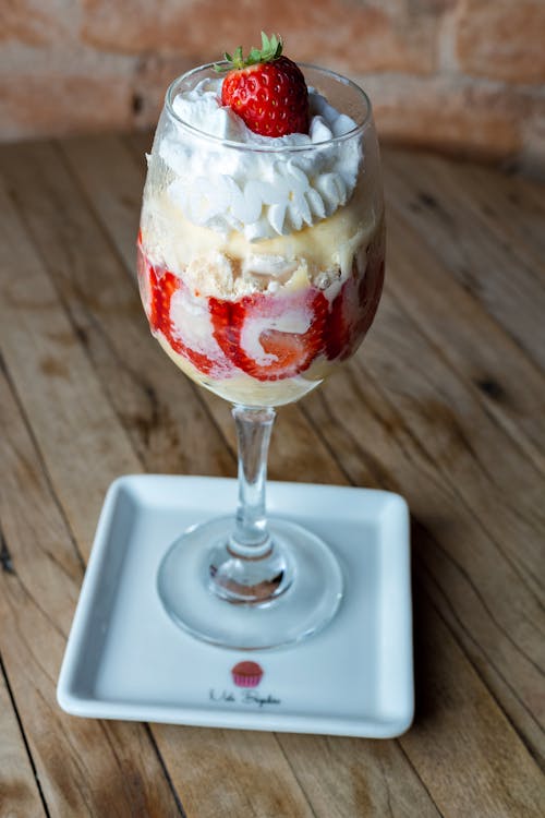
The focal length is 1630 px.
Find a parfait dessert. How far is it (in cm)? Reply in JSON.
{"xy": [261, 305], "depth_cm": 50.4}
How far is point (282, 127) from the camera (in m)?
0.498
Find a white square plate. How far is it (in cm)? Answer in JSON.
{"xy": [197, 671], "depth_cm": 55.5}
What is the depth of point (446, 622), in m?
0.582
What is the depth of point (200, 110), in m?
0.507
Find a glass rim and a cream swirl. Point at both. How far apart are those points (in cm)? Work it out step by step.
Glass rim: pixel (271, 147), depth ≈ 48.5 cm
Cream swirl: pixel (257, 171), depth ≈ 48.8 cm
Difference in the image plane ≈ 0.8 cm
Depth difference = 48.8 − 48.5 = 0.3 cm
Total distance = √(difference in the image plane² + depth difference²) = √(0.8² + 0.3²) = 0.9 cm
